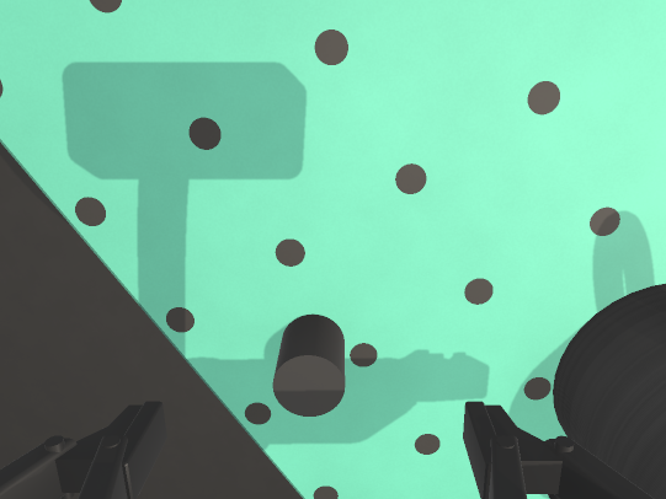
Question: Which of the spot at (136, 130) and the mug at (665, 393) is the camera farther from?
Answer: The spot at (136, 130).

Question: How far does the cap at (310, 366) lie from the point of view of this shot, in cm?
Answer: Approx. 17.5 cm.

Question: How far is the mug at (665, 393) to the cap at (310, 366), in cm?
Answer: Approx. 10.4 cm.

